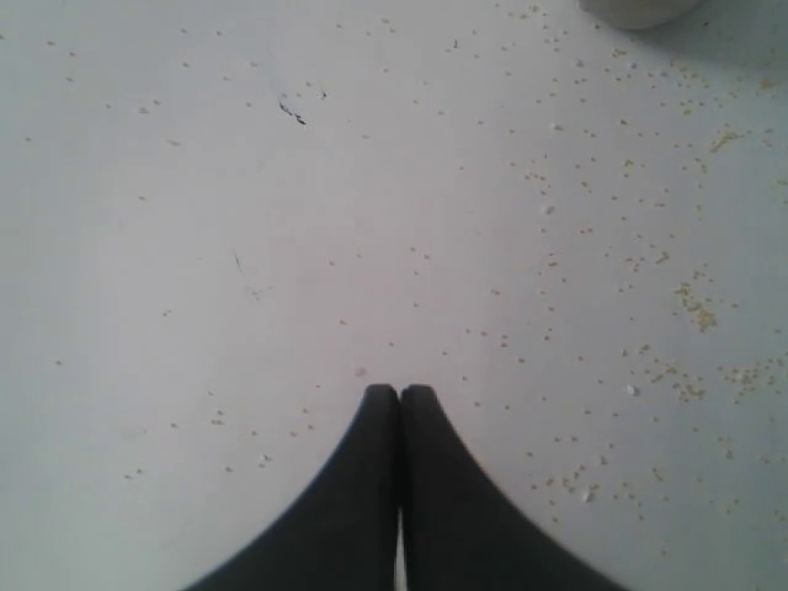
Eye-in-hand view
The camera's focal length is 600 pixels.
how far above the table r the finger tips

Around 5.5in.

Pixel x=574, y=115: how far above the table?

Around 0.0in.

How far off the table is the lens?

Around 10.3in.

